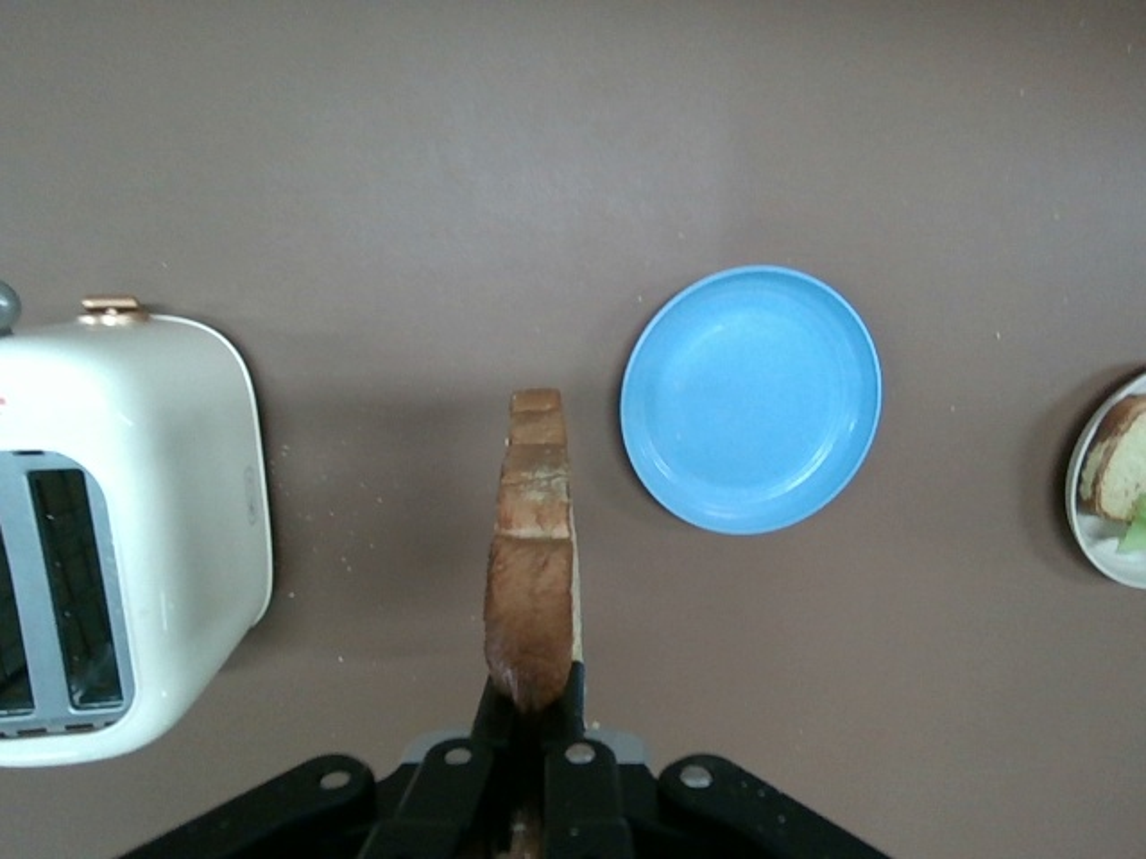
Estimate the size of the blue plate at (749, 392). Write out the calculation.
Actual span ~ 19.9 cm
Edge pixels: (751, 267), (751, 532)
Span in the image = 532 - 267 = 265 px
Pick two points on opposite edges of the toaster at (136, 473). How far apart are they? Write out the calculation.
Actual span ~ 26.1 cm
Edge pixels: (136, 301), (136, 748)
Span in the image = 748 - 301 = 447 px
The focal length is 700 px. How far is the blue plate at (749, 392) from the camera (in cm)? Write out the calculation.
Depth = focal length * actual span / span in the image = 700 * 19.9 / 265 = 52.6 cm
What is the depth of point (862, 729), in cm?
61.1
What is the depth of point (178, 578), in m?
0.36
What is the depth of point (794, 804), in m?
0.10
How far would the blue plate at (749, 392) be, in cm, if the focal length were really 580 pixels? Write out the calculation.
Depth = focal length * actual span / span in the image = 580 * 19.9 / 265 = 43.6 cm
